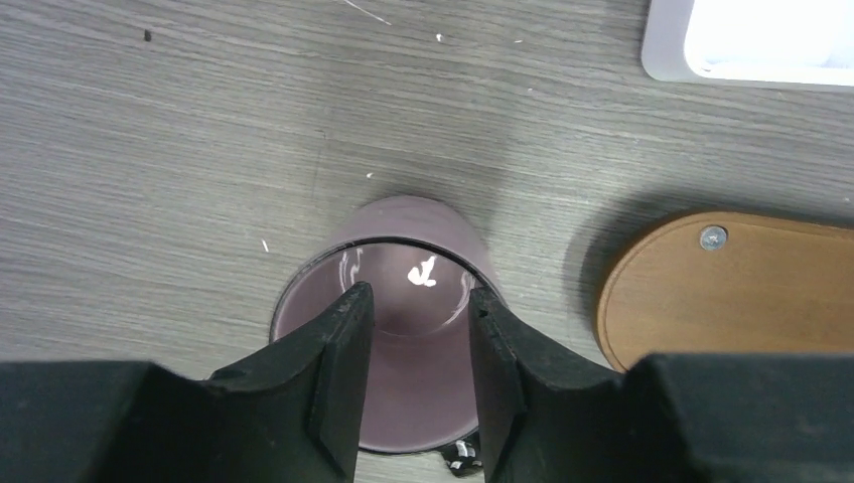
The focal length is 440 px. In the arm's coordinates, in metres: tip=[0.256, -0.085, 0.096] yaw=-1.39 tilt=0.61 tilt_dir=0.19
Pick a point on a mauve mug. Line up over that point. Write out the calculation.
Mauve mug: at (410, 405)
Going straight down, the gripper lands at: (422, 237)
Offset right in the picture ≈ -0.004 m
Offset up in the picture ≈ -0.057 m
Picture right, in the arm's axes = (cos(yaw), sin(yaw)) = (cos(-1.39), sin(-1.39)) = (0.180, -0.984)
Picture up, in the arm's axes = (-sin(yaw), cos(yaw)) = (0.984, 0.180)
Move = offset right * picture right + offset up * picture up = -0.004 * (0.180, -0.984) + (-0.057) * (0.984, 0.180) = (-0.057, -0.006) m
Goal = tip + move = (0.256, -0.085) + (-0.057, -0.006) = (0.199, -0.091) m
Length of the move = sqrt((-0.057)^2 + (-0.006)^2) = 0.057 m
Lined up before moving (within 0.02 m)? 0.057 >= 0.02, so no
